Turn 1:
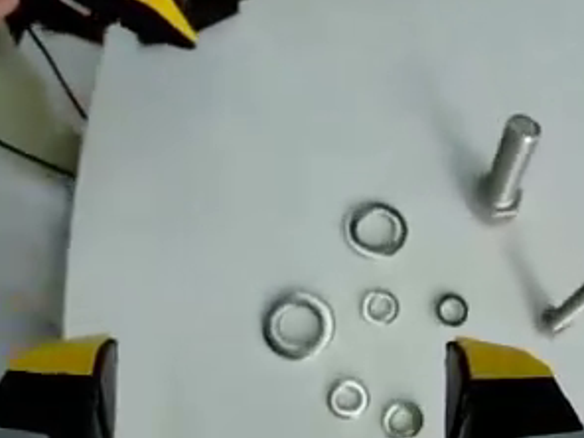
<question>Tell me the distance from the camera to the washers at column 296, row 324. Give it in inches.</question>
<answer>Approximately 8.2 inches</answer>
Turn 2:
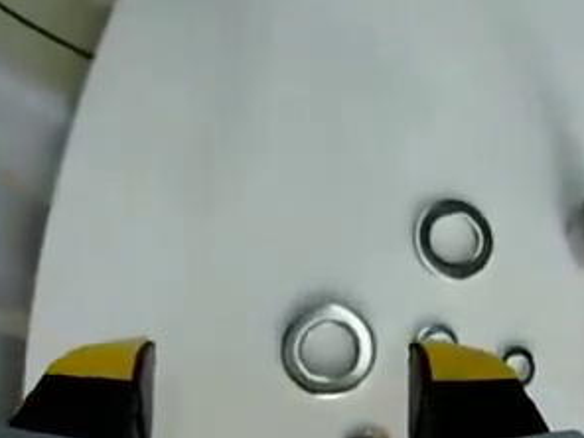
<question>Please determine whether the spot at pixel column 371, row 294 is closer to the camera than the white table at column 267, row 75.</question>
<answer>Yes</answer>
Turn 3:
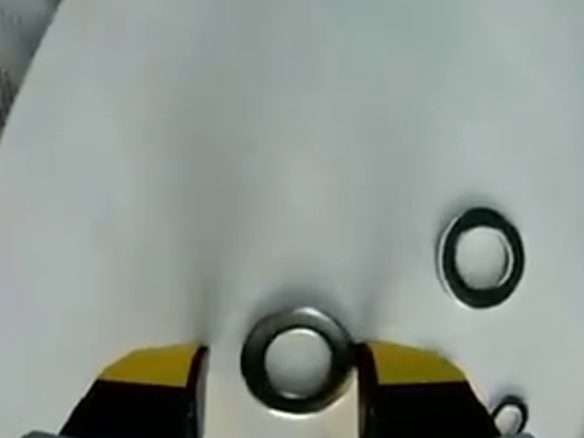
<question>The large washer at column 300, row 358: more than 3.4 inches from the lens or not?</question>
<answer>Yes</answer>
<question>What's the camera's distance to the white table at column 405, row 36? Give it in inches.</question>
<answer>Approximately 6.0 inches</answer>
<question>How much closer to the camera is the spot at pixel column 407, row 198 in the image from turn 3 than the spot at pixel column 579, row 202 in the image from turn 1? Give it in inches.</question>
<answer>3.3 inches</answer>
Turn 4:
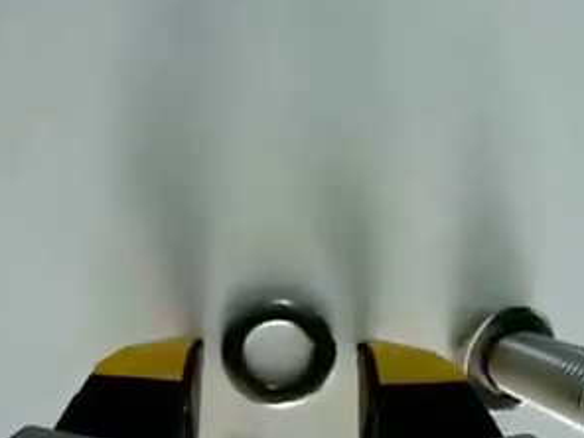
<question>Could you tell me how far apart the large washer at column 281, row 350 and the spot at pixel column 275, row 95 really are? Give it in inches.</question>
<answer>Approximately 3.4 inches</answer>
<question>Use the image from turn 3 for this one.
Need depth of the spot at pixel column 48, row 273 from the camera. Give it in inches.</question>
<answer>Approximately 5.1 inches</answer>
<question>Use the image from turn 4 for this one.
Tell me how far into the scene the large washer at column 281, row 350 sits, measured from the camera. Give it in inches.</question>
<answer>Approximately 5.2 inches</answer>
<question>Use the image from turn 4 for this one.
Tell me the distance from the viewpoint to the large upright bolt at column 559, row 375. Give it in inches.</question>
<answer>Approximately 3.1 inches</answer>
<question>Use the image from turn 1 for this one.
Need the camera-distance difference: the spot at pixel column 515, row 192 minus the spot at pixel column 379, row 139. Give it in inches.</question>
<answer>Approximately -2.3 inches</answer>
